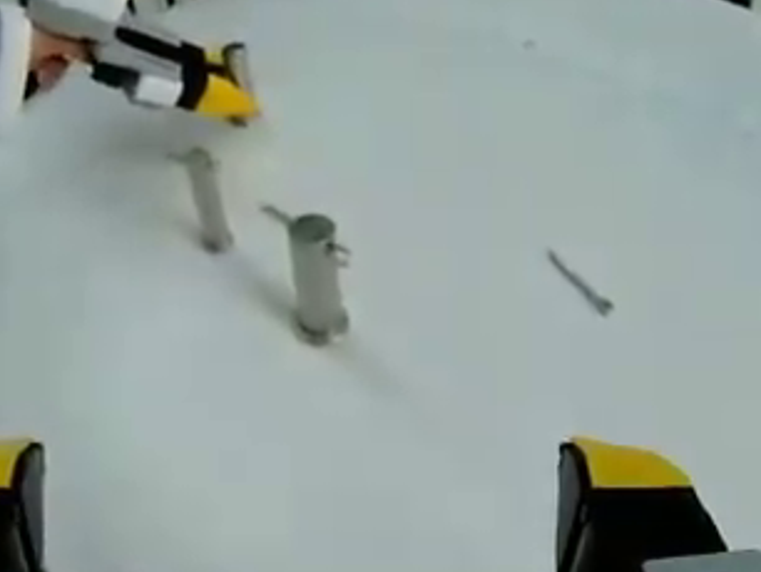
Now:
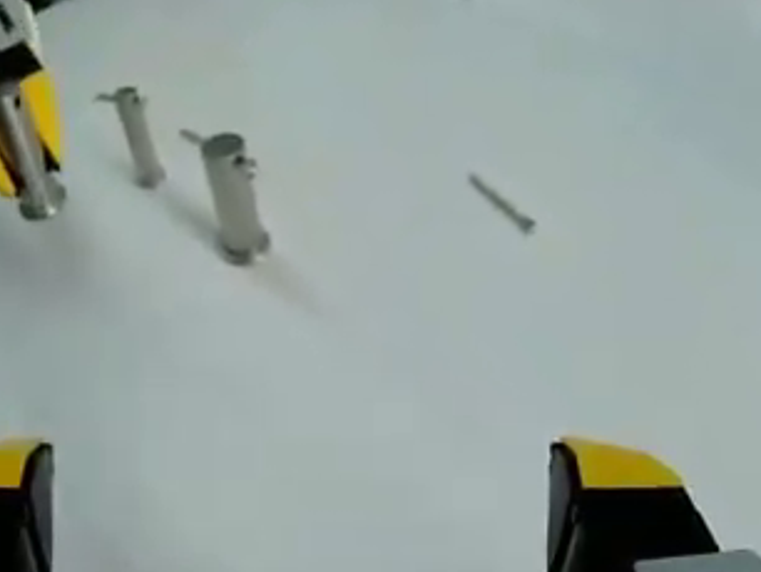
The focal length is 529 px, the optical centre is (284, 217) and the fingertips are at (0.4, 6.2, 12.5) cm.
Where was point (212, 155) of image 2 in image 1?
[300, 238]
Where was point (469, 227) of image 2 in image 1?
[546, 308]
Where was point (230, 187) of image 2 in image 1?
[316, 271]
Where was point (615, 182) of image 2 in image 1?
[682, 255]
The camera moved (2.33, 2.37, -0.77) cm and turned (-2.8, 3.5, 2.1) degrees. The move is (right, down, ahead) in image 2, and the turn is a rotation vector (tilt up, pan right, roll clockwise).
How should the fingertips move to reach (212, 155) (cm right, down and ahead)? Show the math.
In image 1: (300, 238)
Lens distortion: small
Without the rotation = (300, 238) rotated by (2.8, -3.5, -2.1) degrees = (268, 212)
Shift in y = 212 - 155 = 57 px
Pixels from centre = 212 - 217 = -5 px
Depth = (focal length * move down - pixels from centre * move ahead) / shift = (529 * 2.37 - (-5) * (-0.77)) / 57 = (1253.73 - 3.85) / 57 = 1249.88 / 57 = 21.9 cm
Right of the camera = (x - centre x) * depth / focal length = (212 - 284) * 21.9 / 529 = -3.0 cm
Down from the camera = (y - centre y) * depth / focal length = (155 - 217) * 21.9 / 529 = -2.6 cm
From the fingertips = (right, down, depth) - fingertips = (-3.0, -2.6, 21.9) - (0.4, 6.2, 12.5) = (-3.4, -8.8, 9.4) cm
Is that point where the fingertips would close? no
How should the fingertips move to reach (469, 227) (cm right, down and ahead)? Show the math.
In image 1: (546, 308)
Lens distortion: too large to triangulate
Depth by eye ~ 26.4 cm
Right of the camera ~ 9.6 cm
Down from the camera ~ 0.5 cm
From the fingertips = (right, down, depth) - fingertips = (9.6, 0.5, 26.4) - (0.4, 6.2, 12.5) = (9.2, -5.7, 13.9) cm
Is that point where the fingertips would close? no
